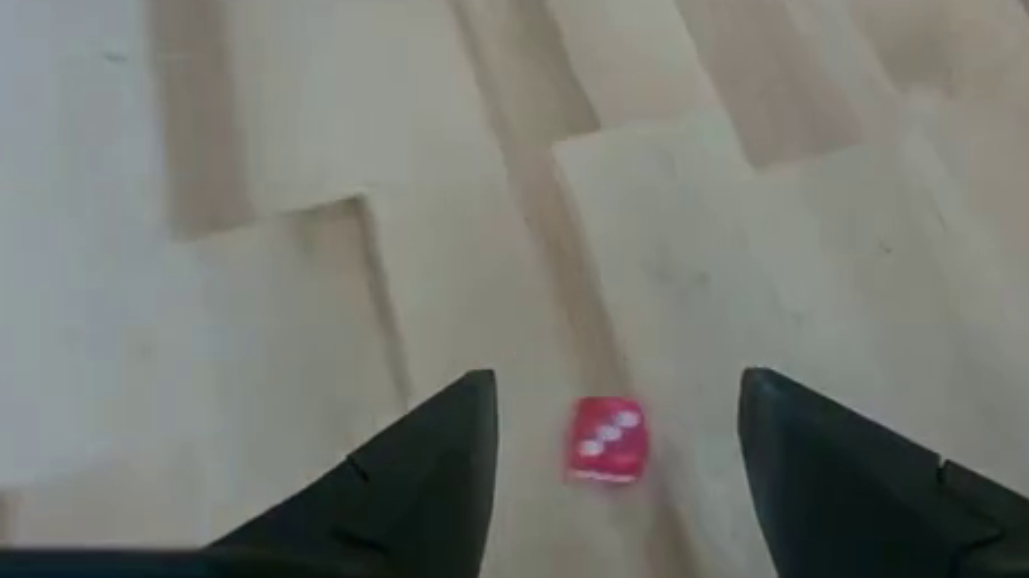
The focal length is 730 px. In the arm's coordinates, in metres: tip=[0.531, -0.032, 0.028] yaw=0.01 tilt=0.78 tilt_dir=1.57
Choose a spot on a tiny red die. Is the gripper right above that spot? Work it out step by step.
Tiny red die: at (604, 435)
Spot straight below the gripper: (613, 430)
Gap right in the picture ~ -0.002 m
Gap up in the picture ~ -0.001 m
Picture right, in the arm's axes = (cos(yaw), sin(yaw)) = (cos(0.01), sin(0.01)) = (1.000, 0.010)
Picture up, in the arm's axes = (-sin(yaw), cos(yaw)) = (-0.010, 1.000)
Move = gap right * picture right + gap up * picture up = -0.002 * (1.000, 0.010) + (-0.001) * (-0.010, 1.000) = (-0.002, -0.001) m
New position = tip + move = (0.531, -0.032) + (-0.002, -0.001) = (0.529, -0.033) m
Length of the move = sqrt((-0.002)**2 + (-0.001)**2) = 0.002 m
Lined up (within 0.02 m)? 0.002 < 0.02, so yes
